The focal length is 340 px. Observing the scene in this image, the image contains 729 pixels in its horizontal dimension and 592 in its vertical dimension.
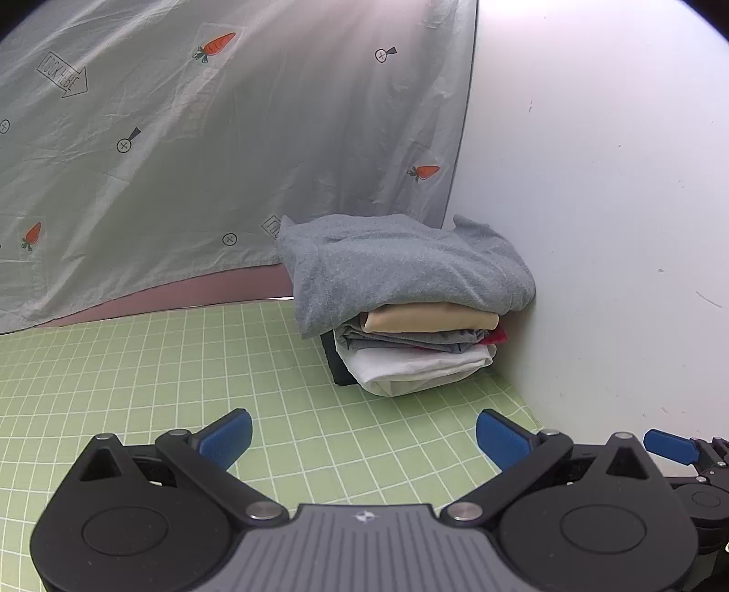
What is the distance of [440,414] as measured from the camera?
0.480 meters

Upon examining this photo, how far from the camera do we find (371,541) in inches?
2.07

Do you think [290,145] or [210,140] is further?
[290,145]

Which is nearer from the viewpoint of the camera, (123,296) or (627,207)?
(627,207)

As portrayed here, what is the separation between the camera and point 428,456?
1.356ft

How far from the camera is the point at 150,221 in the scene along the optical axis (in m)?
0.537

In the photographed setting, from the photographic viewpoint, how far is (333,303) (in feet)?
1.327

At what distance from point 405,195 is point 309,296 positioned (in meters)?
0.386

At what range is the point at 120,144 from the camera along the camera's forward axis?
409 millimetres

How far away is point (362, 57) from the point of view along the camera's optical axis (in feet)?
1.518

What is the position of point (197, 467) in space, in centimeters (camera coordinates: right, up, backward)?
(-4.1, -3.4, -7.3)

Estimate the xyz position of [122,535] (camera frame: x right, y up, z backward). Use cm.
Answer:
(-4.5, -3.8, -4.3)

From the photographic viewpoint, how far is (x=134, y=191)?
1.568 feet

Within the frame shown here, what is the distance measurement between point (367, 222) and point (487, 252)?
19.5 centimetres

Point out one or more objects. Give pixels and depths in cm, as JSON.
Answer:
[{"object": "white wall", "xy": [615, 182], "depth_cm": 29.7}, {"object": "hanging grey sheet", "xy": [182, 159], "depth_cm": 48.9}]

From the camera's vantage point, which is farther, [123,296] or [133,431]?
[123,296]

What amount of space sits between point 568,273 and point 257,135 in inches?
21.89

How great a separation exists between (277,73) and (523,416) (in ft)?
2.289
